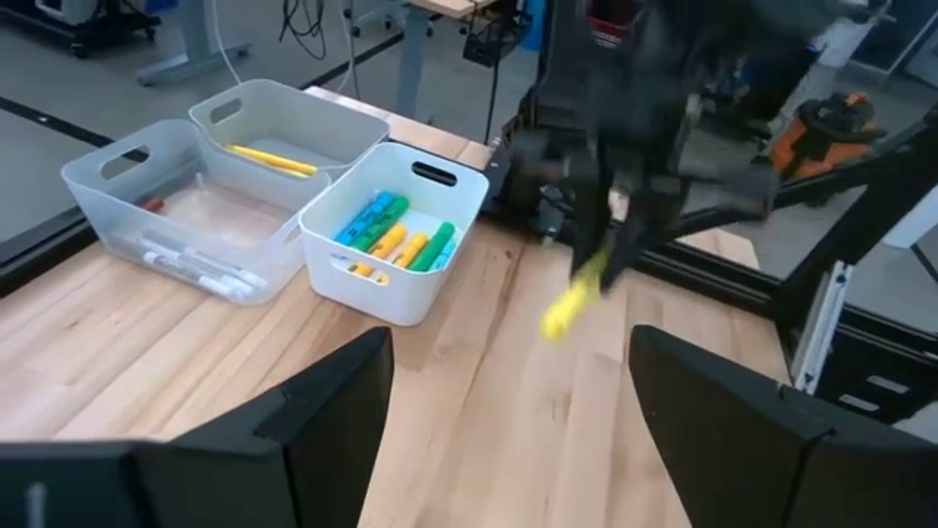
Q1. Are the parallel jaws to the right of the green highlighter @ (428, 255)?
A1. Yes.

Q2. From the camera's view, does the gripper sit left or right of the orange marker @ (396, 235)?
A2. Right.

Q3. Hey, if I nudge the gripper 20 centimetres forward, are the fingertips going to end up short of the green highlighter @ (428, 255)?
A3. Yes.

